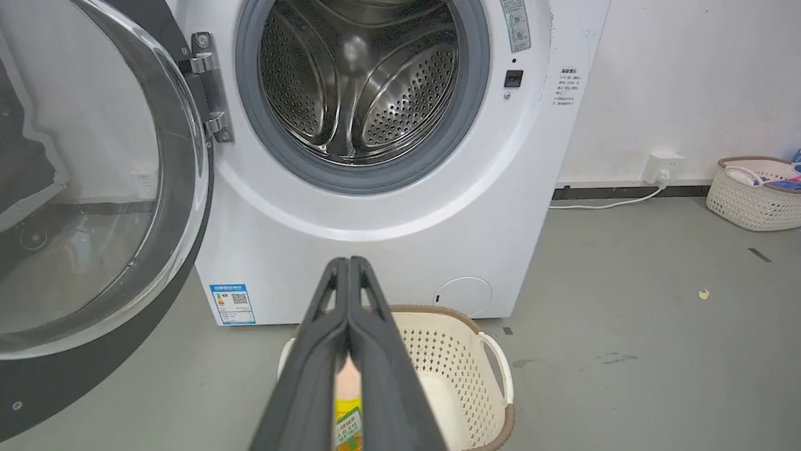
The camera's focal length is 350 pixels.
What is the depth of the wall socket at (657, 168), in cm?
108.7
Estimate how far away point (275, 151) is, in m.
0.52
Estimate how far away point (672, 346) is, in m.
0.67
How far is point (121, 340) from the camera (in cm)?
37.7
